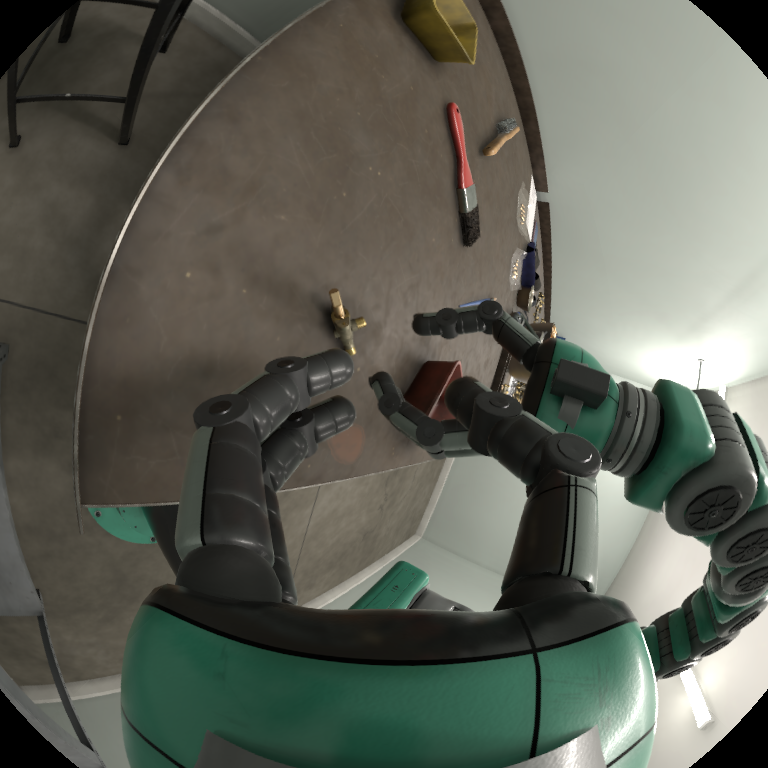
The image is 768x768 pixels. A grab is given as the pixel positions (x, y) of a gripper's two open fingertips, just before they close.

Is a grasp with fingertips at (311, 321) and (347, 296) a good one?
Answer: Yes

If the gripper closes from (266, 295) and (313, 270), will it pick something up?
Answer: No

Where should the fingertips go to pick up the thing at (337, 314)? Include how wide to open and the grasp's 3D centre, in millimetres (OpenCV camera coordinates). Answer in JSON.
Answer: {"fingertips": [[312, 315], [345, 295]], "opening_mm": 38, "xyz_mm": [-42, -62, 224]}

